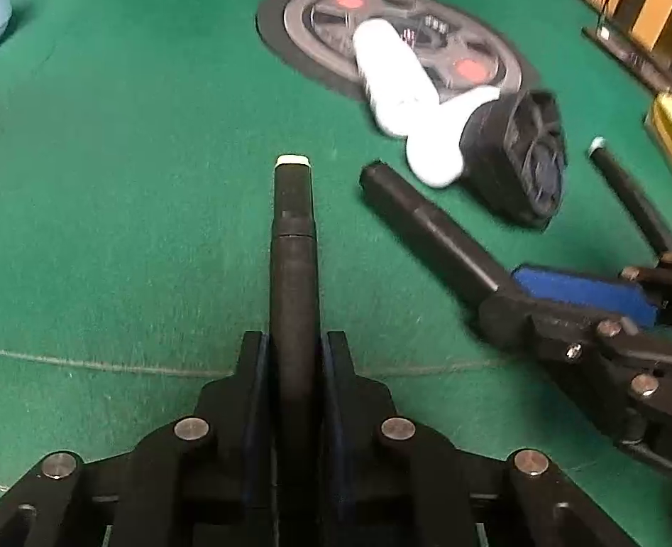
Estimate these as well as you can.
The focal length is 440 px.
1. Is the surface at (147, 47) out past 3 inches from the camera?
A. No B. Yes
B
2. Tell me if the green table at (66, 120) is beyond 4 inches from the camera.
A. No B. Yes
B
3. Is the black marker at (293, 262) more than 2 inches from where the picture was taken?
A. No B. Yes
B
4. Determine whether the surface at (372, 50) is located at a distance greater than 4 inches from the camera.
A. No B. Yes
B
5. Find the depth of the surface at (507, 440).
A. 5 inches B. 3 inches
A
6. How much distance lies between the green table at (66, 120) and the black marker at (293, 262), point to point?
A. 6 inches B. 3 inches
A
